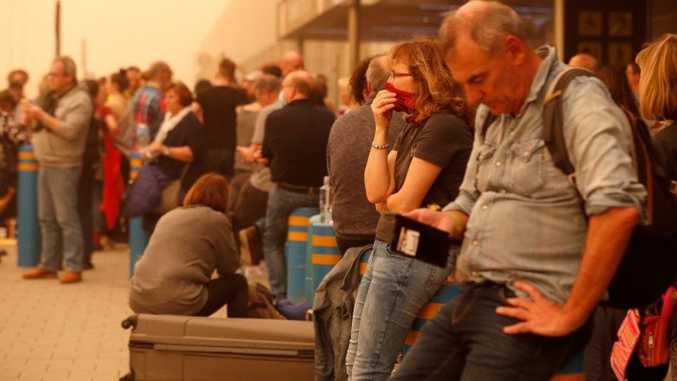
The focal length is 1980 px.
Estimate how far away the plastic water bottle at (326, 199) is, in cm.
1363.4
